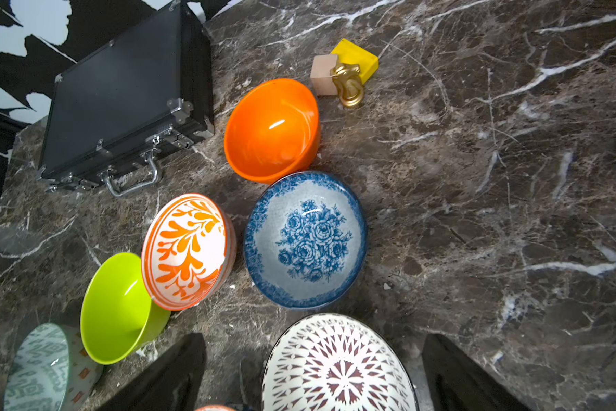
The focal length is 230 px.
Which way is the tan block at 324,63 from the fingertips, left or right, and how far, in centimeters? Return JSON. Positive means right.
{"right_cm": 1.4}

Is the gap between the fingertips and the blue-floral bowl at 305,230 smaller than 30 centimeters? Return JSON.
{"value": true}

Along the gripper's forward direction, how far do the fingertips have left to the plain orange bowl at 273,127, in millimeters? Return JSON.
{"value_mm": 232}

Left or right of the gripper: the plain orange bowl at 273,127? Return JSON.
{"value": "left"}

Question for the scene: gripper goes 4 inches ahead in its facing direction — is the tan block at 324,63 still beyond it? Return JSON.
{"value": true}

